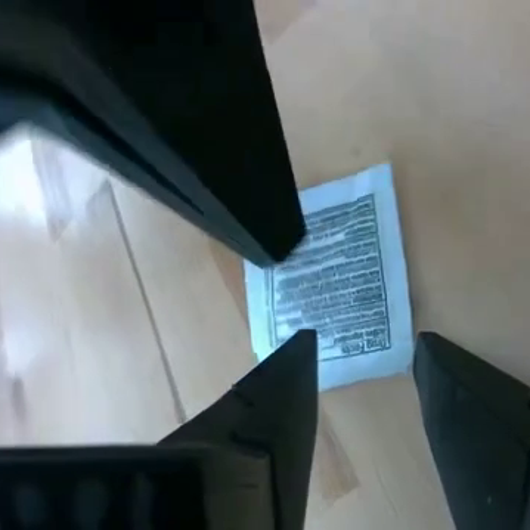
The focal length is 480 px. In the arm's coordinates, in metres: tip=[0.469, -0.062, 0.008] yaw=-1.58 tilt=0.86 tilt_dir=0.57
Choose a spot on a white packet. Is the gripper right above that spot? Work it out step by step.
White packet: at (329, 279)
Spot straight below the gripper: (370, 351)
Error right in the picture ≈ -0.004 m
Error up in the picture ≈ 0.015 m
Picture right, in the arm's axes = (cos(yaw), sin(yaw)) = (cos(-1.58), sin(-1.58)) = (-0.009, -1.000)
Picture up, in the arm's axes = (-sin(yaw), cos(yaw)) = (1.000, -0.009)
Move = error right × picture right + error up × picture up = -0.004 × (-0.009, -1.000) + 0.015 × (1.000, -0.009) = (0.015, 0.004) m
Goal = tip + move = (0.469, -0.062) + (0.015, 0.004) = (0.484, -0.058) m
Distance to move = √(0.015² + 0.004²) = 0.016 m
Lined up (within 0.02 m)? 0.016 < 0.02, so yes
